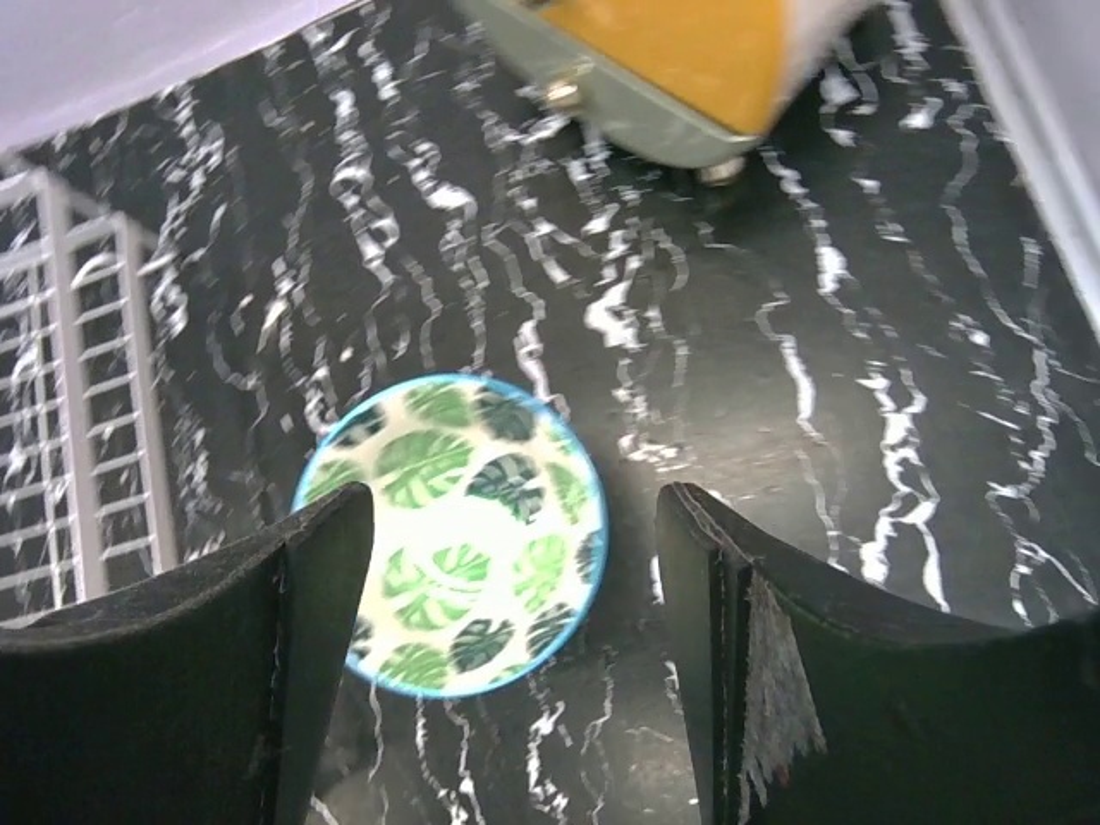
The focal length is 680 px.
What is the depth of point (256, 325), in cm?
45.8
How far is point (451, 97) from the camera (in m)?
0.454
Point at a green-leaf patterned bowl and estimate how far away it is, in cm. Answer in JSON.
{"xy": [490, 507], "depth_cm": 30.6}
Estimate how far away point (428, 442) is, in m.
0.301
